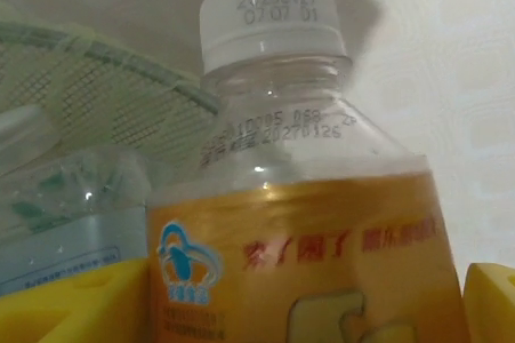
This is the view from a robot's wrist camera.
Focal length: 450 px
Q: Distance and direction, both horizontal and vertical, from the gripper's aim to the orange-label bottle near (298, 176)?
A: left by 0.1 inches; up by 1.2 inches
